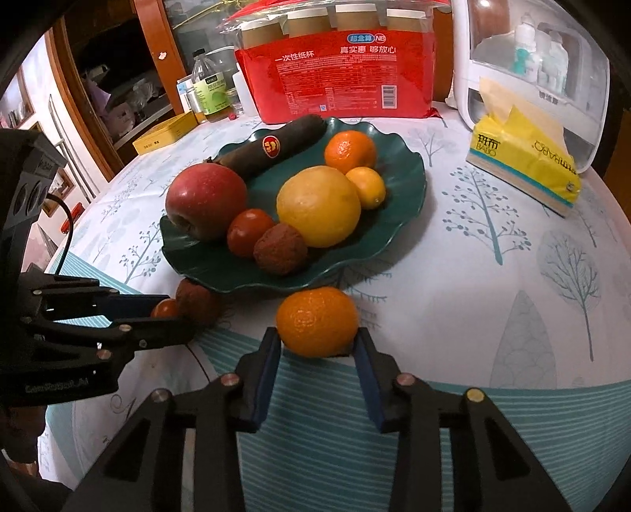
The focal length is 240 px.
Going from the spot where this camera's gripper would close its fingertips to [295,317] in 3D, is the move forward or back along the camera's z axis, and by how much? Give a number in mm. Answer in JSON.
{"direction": "back", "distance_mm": 23}

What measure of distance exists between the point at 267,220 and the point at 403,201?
9.6 centimetres

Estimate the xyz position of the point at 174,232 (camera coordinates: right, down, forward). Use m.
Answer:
(-0.121, -0.033, 0.178)

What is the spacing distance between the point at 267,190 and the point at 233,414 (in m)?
0.193

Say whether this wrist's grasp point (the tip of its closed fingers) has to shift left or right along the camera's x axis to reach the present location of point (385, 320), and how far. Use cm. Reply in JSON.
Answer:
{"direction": "right", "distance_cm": 3.8}

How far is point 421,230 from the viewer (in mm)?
165

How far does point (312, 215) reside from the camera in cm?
13.4

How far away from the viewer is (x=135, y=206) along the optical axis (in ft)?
0.924

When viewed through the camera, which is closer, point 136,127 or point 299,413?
point 299,413

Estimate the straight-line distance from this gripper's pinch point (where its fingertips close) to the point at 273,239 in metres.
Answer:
0.059

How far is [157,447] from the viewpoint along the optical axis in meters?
0.042

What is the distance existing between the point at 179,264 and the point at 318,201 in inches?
4.31

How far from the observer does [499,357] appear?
103 millimetres

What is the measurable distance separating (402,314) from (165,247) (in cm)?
17.9

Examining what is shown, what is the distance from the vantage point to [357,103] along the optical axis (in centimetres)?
28.8

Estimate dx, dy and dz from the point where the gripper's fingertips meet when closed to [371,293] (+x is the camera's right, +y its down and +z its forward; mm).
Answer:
(32, -23, 14)

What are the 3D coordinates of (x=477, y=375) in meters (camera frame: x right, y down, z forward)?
(0.089, 0.058, 0.101)

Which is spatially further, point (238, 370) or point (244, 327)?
point (244, 327)

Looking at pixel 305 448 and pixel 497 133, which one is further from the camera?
pixel 497 133

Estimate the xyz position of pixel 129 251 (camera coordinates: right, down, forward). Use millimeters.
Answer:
(-218, -22, 217)

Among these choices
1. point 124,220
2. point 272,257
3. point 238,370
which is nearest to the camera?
point 238,370

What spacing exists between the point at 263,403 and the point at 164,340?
7.8 cm

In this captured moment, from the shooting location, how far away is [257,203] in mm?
203

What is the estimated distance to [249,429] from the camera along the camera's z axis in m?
0.064

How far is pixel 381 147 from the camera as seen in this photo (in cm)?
21.2

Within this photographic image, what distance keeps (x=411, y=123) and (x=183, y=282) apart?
348 mm

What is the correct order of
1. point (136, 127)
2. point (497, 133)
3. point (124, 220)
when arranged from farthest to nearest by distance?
point (136, 127) > point (124, 220) > point (497, 133)
